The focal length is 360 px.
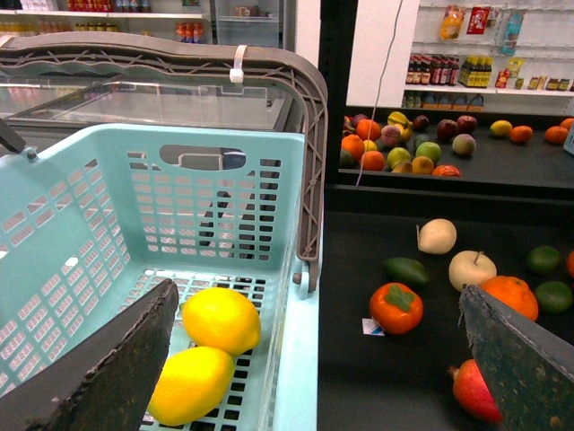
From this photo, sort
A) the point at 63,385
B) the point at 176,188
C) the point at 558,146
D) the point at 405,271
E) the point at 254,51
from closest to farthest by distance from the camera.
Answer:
the point at 63,385, the point at 254,51, the point at 176,188, the point at 405,271, the point at 558,146

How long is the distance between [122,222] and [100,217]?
0.135ft

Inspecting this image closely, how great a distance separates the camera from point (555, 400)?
0.070 m

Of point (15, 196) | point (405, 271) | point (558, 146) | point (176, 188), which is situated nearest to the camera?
point (15, 196)

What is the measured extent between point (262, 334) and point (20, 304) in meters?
0.235

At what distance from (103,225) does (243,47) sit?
0.318 meters

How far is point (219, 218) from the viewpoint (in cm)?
46.1

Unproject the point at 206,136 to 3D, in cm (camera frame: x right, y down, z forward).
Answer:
(-9.3, -9.6, 41.8)

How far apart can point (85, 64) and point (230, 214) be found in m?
0.277

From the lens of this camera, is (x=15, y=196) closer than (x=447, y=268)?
Yes

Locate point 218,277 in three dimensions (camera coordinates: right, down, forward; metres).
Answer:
(-0.091, 0.078, 0.480)

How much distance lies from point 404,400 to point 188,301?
35.5cm

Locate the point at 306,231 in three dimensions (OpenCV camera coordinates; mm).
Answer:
(11, 7, 205)

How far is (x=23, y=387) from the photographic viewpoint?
62mm

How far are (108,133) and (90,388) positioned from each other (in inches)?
16.47

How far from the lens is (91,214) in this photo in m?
0.408

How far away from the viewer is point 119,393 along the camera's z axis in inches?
2.92

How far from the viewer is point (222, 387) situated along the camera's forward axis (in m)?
0.327

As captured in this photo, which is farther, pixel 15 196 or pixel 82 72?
pixel 15 196

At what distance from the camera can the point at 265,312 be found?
432 mm

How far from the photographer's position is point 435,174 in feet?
3.609

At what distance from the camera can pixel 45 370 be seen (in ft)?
0.214

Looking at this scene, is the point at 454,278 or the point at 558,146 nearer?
the point at 454,278
